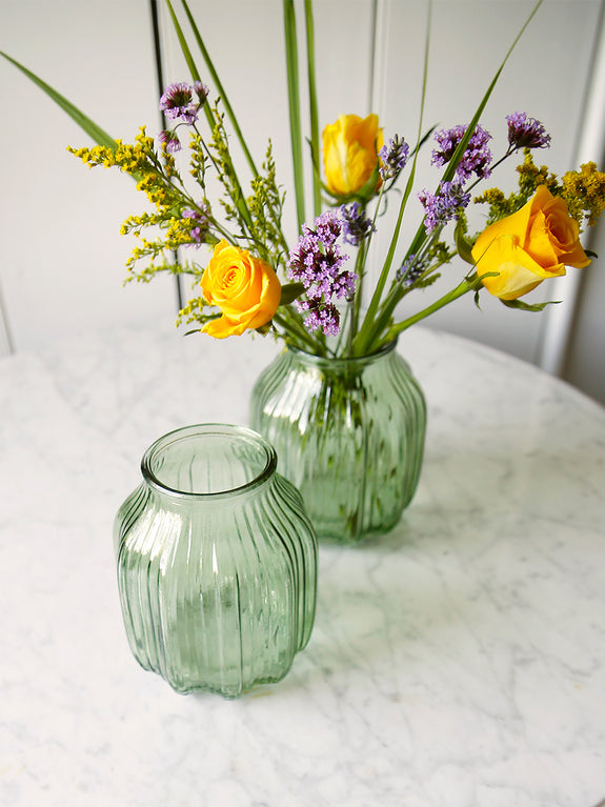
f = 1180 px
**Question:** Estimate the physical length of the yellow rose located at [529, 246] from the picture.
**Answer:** 2 inches, roughly.

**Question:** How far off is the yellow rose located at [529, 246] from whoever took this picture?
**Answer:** I'd say 25 inches.

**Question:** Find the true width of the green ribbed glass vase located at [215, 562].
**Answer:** Something like 4 inches.

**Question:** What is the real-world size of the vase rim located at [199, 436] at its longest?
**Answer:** Estimated 3 inches.

